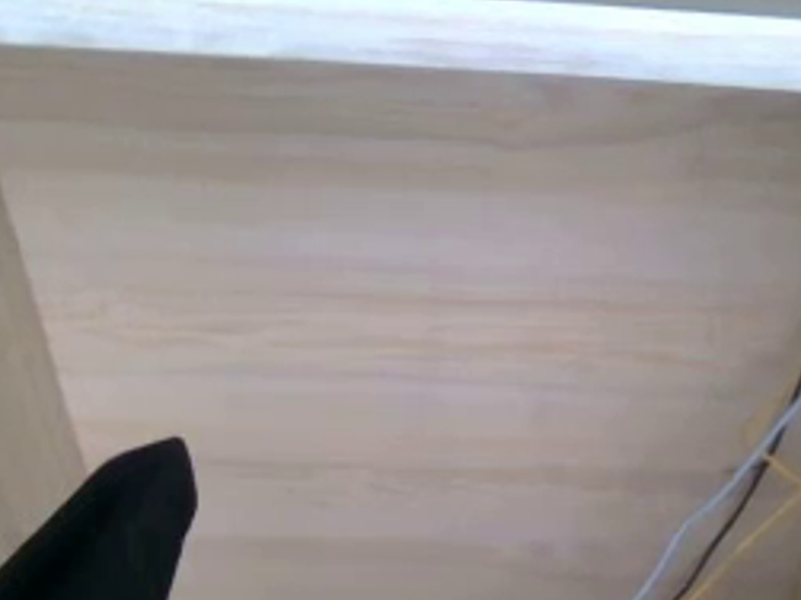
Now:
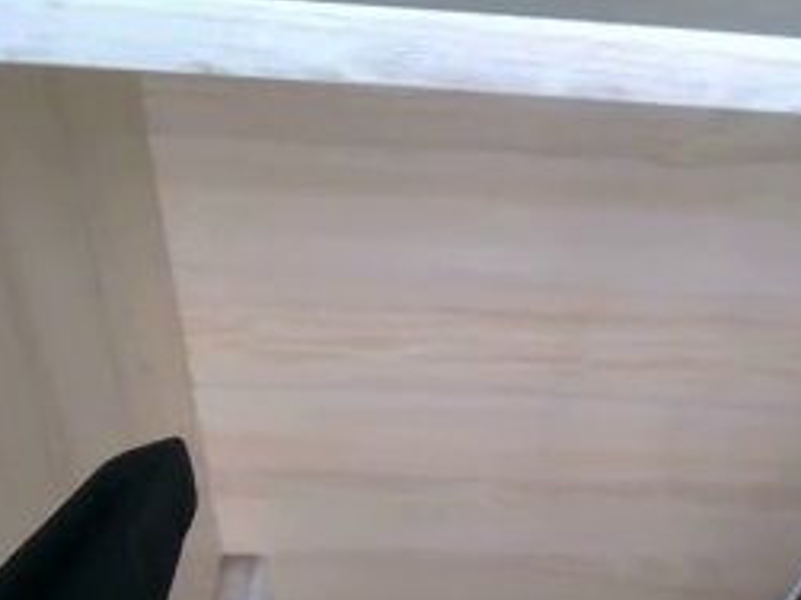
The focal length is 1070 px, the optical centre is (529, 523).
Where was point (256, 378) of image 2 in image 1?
[118, 361]
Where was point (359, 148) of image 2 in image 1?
[190, 130]
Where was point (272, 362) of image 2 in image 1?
[131, 345]
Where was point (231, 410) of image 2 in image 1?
[97, 396]
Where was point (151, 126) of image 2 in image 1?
out of view
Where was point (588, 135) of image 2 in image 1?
[417, 117]
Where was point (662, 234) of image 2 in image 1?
[504, 216]
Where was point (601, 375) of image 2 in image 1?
[461, 358]
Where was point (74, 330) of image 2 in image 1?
out of view
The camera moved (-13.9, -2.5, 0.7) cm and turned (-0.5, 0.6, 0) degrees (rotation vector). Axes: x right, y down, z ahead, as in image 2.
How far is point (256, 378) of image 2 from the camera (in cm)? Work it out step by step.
Match in image 1: (118, 361)
Lens distortion: small
Corrected for the turn = (118, 361) rotated by (0.5, -0.6, 0) degrees = (105, 351)
Parallax in x = 105 − 256 = -151 px
Pixels from centre = 105 − 529 = -424 px
Depth = (focal length × move right − pixels from centre × move ahead) ÷ parallax = (1070 × (-13.9) − (-424) × 0.7) ÷ (-151) = (-14873 − (-296.8)) ÷ (-151) = -14576.2 ÷ (-151) = 96.5 cm
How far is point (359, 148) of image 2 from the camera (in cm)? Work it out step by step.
Match in image 1: (190, 130)
Lens distortion: small
Corrected for the turn = (190, 130) rotated by (0.5, -0.6, 0) degrees = (176, 118)
Parallax in x = 176 − 359 = -183 px
Pixels from centre = 176 − 529 = -353 px
Depth = (focal length × move right − pixels from centre × move ahead) ÷ parallax = (1070 × (-13.9) − (-353) × 0.7) ÷ (-183) = (-14873 − (-247.1)) ÷ (-183) = -14625.9 ÷ (-183) = 79.9 cm
